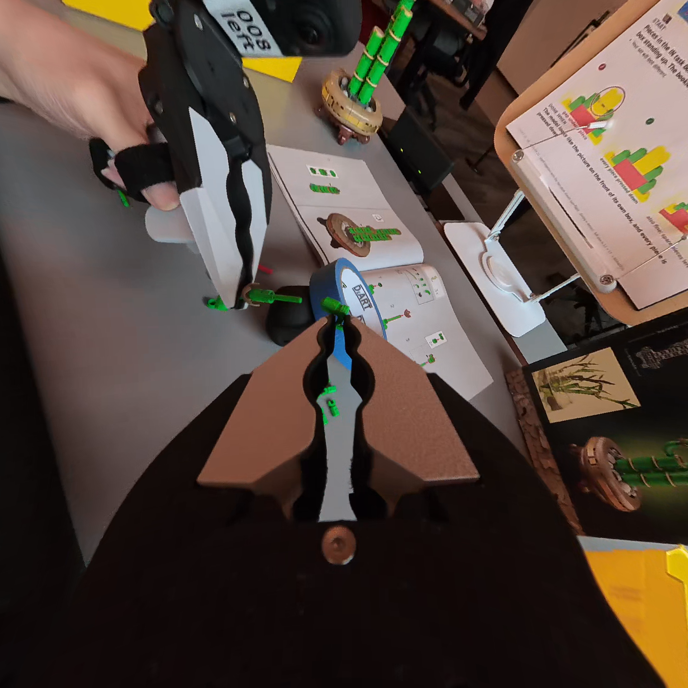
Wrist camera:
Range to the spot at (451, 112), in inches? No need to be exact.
128 in
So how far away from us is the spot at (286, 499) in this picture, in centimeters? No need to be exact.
7 cm
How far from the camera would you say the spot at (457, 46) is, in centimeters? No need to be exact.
210 cm
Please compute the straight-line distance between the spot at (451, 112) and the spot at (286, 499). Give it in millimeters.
4329 mm
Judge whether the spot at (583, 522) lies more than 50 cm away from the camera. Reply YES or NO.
NO
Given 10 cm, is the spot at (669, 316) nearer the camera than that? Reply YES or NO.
NO
